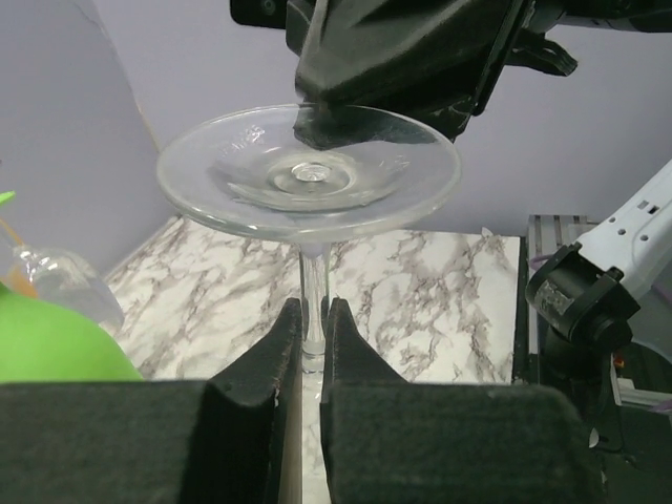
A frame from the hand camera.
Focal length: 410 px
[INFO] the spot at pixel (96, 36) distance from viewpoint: 73.1 centimetres
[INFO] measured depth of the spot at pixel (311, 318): 12.9 centimetres
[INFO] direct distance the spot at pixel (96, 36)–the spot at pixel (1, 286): 67.3 centimetres
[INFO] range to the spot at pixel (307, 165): 10.5 centimetres
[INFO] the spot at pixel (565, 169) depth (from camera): 63.5 centimetres
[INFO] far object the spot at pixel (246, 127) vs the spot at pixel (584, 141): the spot at pixel (584, 141)
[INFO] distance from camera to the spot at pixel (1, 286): 25.3 centimetres
